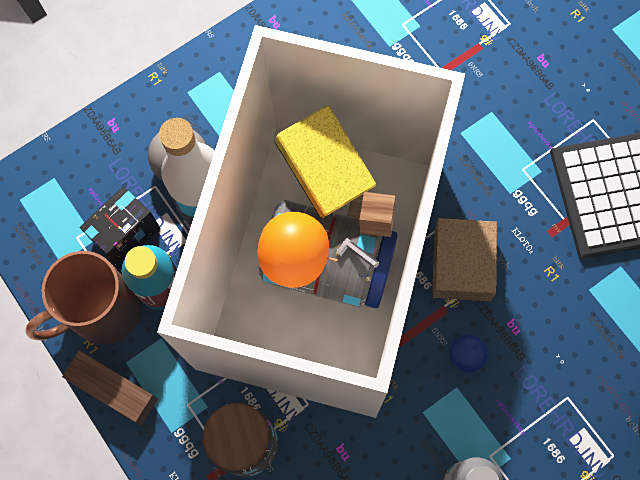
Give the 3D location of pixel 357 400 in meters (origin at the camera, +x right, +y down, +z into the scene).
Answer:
(0.035, 0.151, 0.863)

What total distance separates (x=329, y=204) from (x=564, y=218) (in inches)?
11.74

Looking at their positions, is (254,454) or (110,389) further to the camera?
(110,389)

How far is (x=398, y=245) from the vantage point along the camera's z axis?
1.019 m

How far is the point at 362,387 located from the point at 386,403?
0.711 ft

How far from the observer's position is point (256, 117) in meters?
0.924

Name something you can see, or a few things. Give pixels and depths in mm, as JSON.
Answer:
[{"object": "cube", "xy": [377, 214], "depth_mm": 885}, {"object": "hex key", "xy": [357, 251], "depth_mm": 894}]

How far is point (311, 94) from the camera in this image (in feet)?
3.102

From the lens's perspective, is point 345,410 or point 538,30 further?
point 538,30

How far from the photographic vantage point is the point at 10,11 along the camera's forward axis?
2.119 m

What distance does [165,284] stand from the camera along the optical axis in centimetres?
93.2

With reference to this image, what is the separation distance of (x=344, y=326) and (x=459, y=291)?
130mm

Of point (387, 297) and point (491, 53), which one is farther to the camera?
point (491, 53)

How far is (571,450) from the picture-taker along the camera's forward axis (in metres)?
0.957

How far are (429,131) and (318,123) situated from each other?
131 mm

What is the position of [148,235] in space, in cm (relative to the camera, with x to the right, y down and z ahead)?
(-19.0, -0.5, 101.6)

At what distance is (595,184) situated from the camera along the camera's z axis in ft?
3.347

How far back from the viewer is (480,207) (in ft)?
3.388
